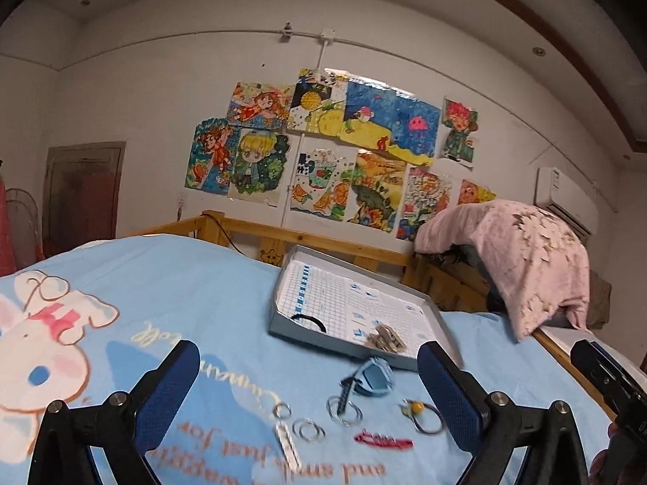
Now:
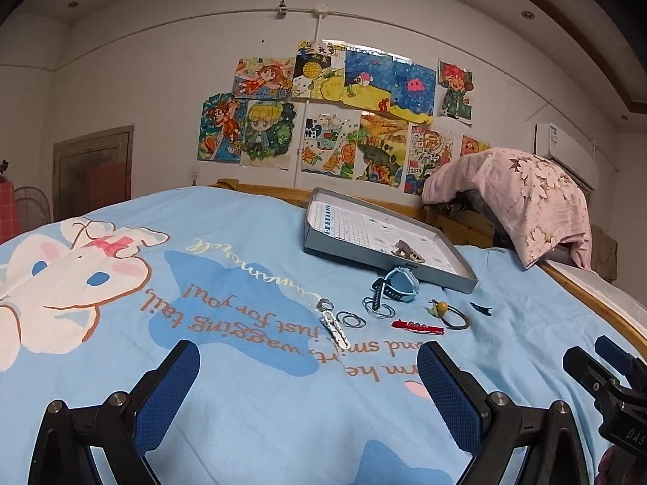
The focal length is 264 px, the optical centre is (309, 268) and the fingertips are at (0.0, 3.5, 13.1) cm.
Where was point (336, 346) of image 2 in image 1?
[286, 469]
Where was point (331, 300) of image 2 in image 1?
[290, 405]
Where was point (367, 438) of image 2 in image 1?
out of view
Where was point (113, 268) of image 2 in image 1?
[53, 361]
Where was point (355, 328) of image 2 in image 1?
[311, 443]
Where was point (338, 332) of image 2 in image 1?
[291, 450]
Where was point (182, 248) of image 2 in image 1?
[127, 337]
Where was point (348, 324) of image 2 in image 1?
[304, 438]
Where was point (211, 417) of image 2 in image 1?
out of view
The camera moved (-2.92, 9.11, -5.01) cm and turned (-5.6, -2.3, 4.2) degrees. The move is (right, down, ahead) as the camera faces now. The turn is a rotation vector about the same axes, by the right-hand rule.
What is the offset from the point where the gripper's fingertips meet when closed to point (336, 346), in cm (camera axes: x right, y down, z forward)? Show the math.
In image 1: (286, 469)
Lens distortion: too large to triangulate
Depth by eye ~ 26.6 cm
Right of the camera ~ 2.8 cm
Down from the camera ~ 8.1 cm
From the fingertips = (right, down, depth) - fingertips = (2.8, 8.1, 26.6) - (0.0, 3.5, 13.1) = (2.8, 4.6, 13.5) cm
Is that point where the fingertips would close? no
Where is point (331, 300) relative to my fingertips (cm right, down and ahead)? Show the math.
In image 1: (290, 405)
Lens distortion: too large to triangulate
Depth by eye ~ 34.8 cm
Right of the camera = (x - centre x) * depth / focal length = (331 - 309) * 34.8 / 264 = 2.9 cm
Down from the camera = (y - centre y) * depth / focal length = (300 - 268) * 34.8 / 264 = 4.2 cm
From the fingertips = (right, down, depth) - fingertips = (2.9, 4.2, 34.8) - (0.0, 3.5, 13.1) = (2.9, 0.7, 21.7) cm
Is that point where the fingertips would close? no
